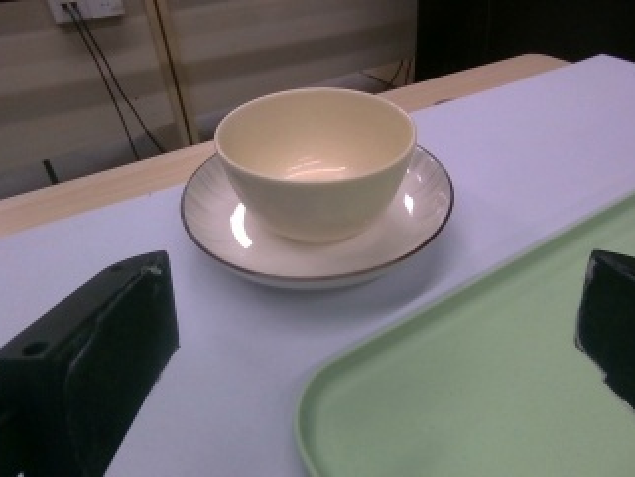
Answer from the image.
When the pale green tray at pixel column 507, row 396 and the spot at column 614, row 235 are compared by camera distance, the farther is the spot at column 614, row 235.
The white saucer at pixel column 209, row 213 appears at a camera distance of 29.8 centimeters.
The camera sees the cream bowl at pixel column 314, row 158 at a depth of 32.4 centimeters.
